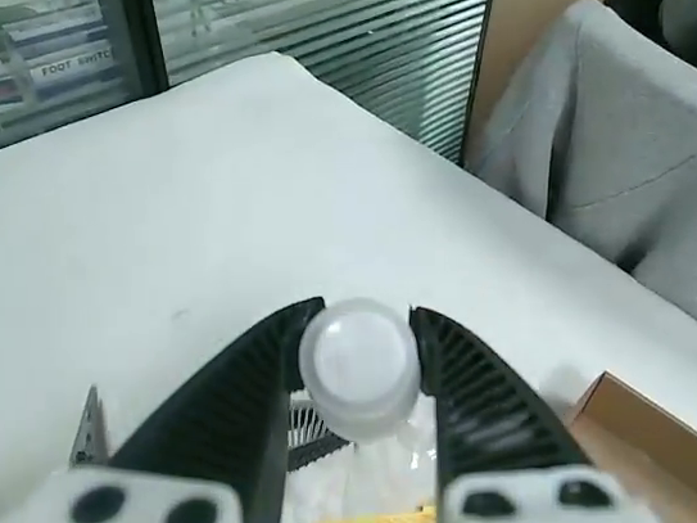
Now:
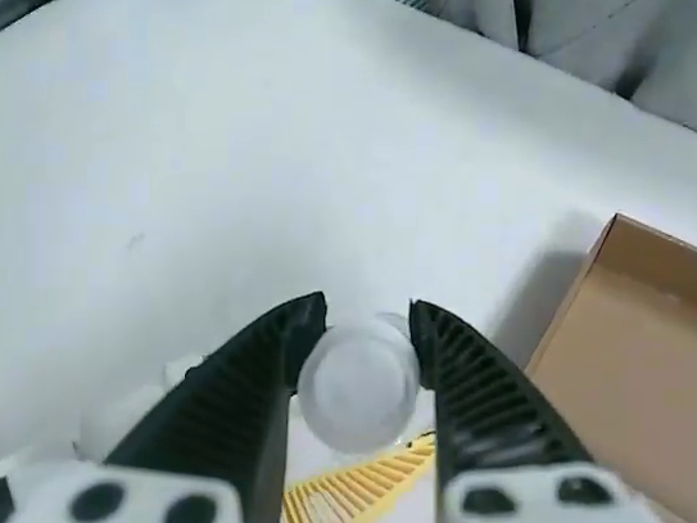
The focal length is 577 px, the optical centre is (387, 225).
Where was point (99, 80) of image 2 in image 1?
[176, 171]
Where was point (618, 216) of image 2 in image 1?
[605, 374]
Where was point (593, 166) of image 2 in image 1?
[590, 325]
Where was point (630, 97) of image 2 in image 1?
[631, 271]
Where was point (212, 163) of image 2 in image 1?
[258, 259]
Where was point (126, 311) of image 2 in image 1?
[158, 376]
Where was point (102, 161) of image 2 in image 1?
[164, 239]
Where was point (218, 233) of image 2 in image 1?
[253, 321]
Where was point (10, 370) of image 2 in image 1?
[44, 411]
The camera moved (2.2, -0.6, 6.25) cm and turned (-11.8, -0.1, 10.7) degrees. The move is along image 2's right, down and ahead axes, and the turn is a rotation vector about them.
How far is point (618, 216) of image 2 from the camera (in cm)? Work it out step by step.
Same point in image 1: (605, 374)
Lens distortion: small
With the camera's turn undone = (605, 374) rotated by (11.8, 0.1, -10.7) degrees = (613, 211)
Parallax in x = 613 - 618 = -5 px, too small to triangulate
Depth by eye ≈ 36.6 cm
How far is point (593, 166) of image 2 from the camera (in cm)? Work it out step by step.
Same point in image 1: (590, 325)
Lens distortion: small
With the camera's turn undone = (590, 325) rotated by (11.8, 0.1, -10.7) degrees = (593, 167)
Parallax in y = 167 - 166 = 1 px, too small to triangulate
Depth by eye ≈ 44.6 cm
